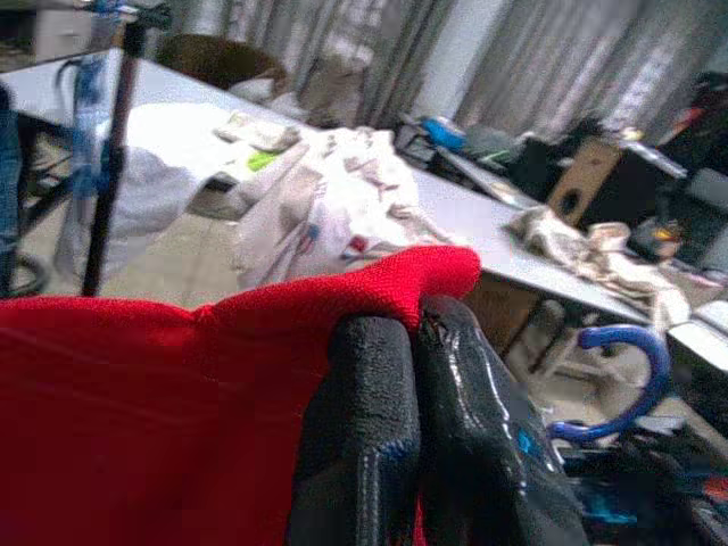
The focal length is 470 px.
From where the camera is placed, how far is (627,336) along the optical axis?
0.560 ft

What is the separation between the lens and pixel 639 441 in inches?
7.97

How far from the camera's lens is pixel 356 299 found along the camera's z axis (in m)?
0.078

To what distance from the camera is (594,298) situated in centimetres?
104.9

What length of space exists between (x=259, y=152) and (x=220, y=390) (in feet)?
2.499

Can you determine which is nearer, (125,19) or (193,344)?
(193,344)

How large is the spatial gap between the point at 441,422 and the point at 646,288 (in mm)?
1275

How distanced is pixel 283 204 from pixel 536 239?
0.684 meters

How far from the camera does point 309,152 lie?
797mm

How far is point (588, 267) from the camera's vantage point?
3.783ft

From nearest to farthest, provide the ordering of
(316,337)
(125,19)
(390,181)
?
(316,337) → (125,19) → (390,181)

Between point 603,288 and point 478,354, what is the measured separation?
1.213 meters

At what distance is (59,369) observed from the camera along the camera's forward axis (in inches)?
4.66

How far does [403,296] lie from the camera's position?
0.080 metres

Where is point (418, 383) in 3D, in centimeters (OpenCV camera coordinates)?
(0.8, 1.7, 7.1)

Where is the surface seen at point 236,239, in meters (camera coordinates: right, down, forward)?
(-0.208, -0.053, 0.723)

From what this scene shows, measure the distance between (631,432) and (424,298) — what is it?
0.178m

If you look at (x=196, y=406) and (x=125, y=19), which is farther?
(x=125, y=19)

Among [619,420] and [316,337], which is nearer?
[316,337]

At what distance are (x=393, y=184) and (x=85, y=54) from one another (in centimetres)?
52.8

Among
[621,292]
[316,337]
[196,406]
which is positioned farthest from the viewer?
[621,292]

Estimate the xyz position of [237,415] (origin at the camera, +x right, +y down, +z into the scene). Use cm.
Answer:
(-3.1, 3.4, 11.0)

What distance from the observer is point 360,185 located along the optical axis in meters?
0.835
